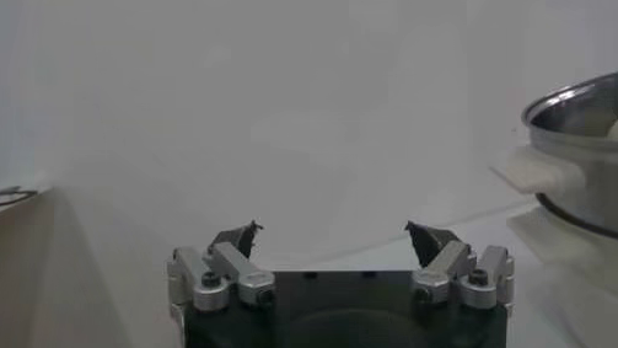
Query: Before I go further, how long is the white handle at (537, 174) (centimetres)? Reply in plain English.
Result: Physically, the white handle at (537, 174) is about 6.2 cm in length.
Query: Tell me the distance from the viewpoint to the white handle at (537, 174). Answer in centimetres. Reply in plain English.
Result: Along the camera's viewing axis, the white handle at (537, 174) is 31.0 cm out.
